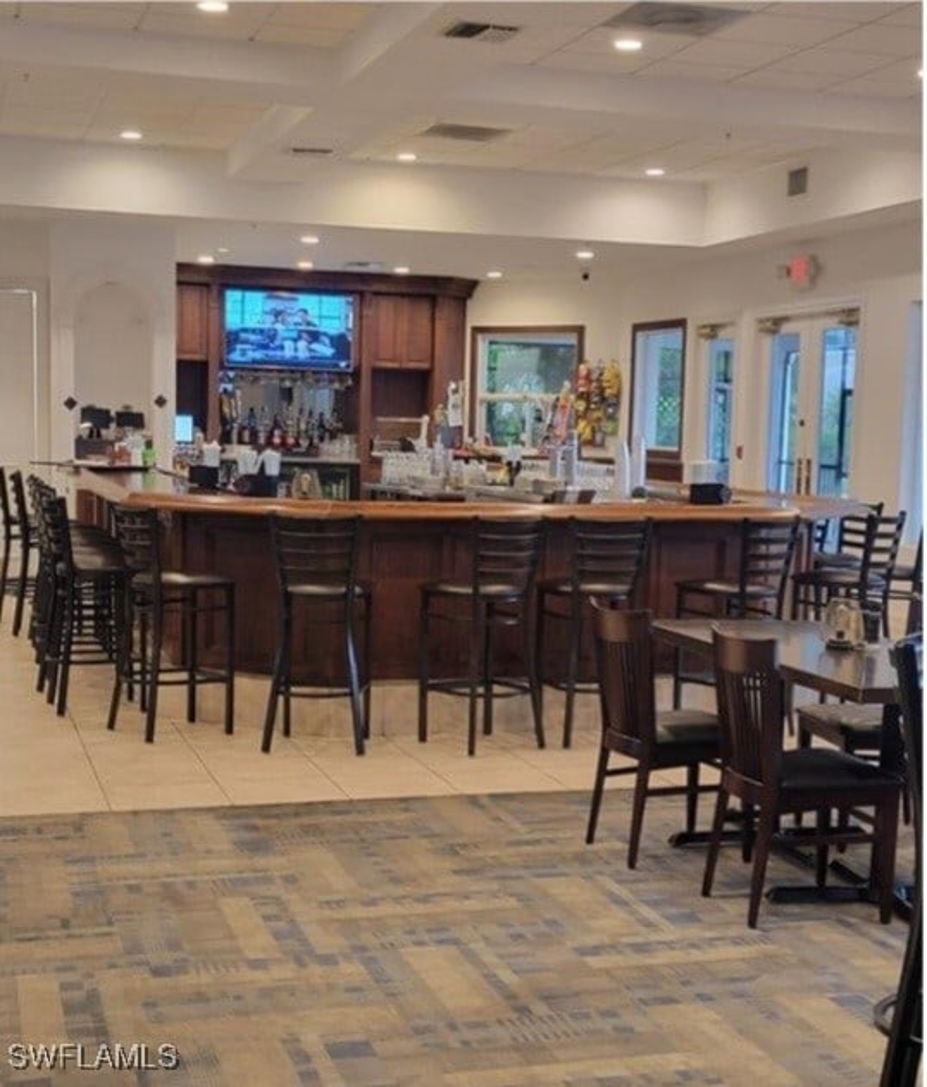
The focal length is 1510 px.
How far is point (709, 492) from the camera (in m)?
8.070
